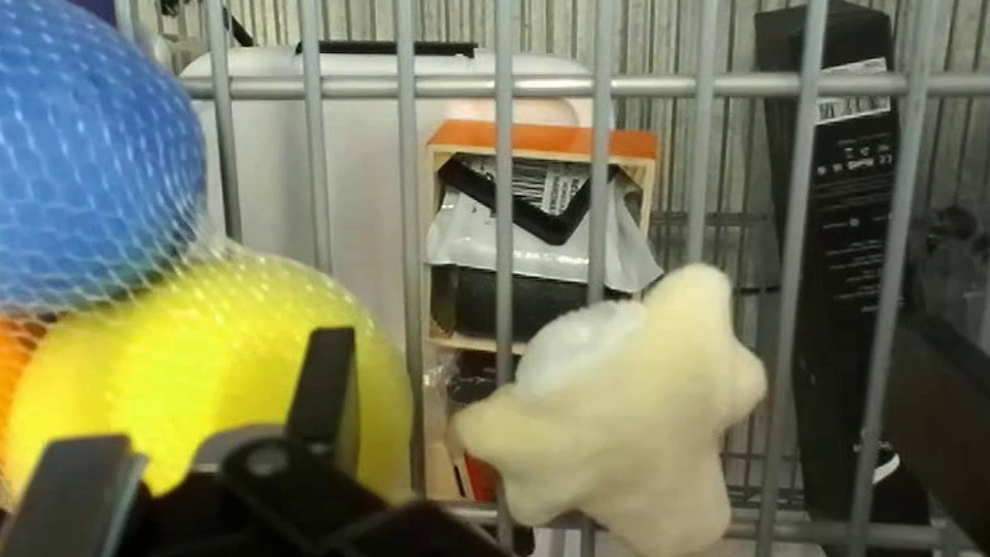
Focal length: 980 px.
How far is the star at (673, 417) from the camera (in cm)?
20.0
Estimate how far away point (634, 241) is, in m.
0.567
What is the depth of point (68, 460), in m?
0.111
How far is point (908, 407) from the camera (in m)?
0.154
